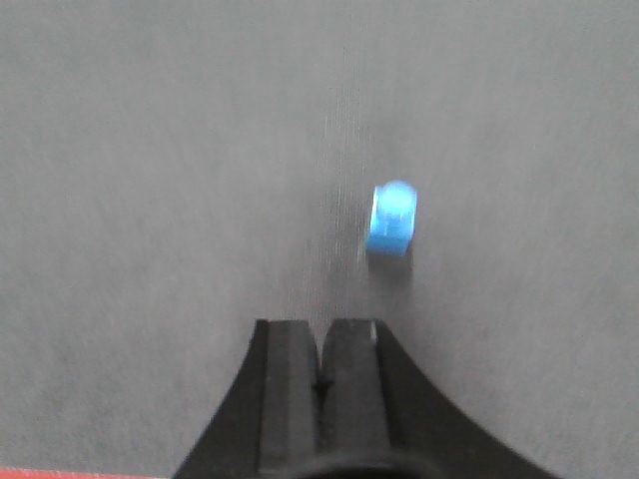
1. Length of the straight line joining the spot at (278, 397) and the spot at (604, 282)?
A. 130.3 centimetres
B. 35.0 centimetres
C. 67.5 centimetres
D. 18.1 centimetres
B
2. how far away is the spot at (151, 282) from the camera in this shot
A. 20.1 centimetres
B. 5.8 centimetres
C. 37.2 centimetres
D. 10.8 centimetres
C
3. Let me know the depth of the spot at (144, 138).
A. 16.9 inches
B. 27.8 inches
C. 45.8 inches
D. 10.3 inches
A
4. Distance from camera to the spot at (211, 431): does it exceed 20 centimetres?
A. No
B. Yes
A
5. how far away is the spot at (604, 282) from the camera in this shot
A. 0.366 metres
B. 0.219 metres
A
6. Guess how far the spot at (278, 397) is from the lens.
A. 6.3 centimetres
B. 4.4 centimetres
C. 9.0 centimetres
C
